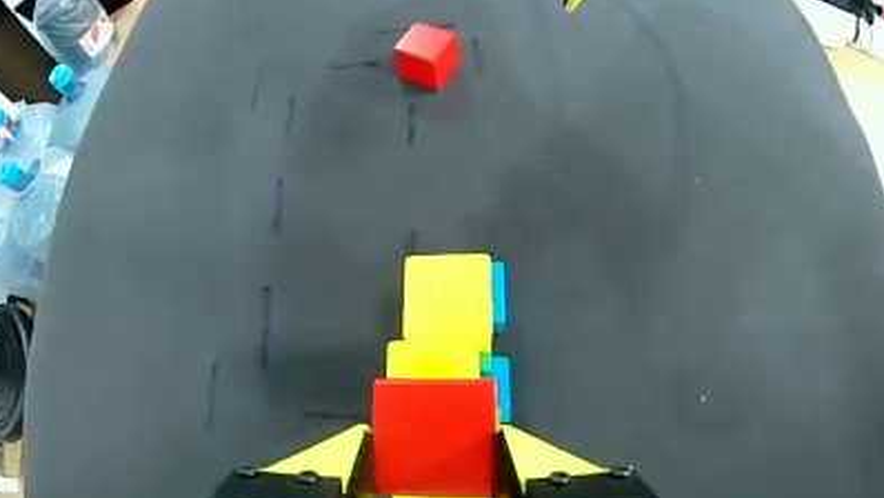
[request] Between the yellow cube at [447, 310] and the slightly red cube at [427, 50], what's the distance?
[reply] 18.9 cm
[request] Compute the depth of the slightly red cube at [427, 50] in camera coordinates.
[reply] 27.5 cm
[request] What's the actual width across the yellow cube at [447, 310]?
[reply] 2.9 cm
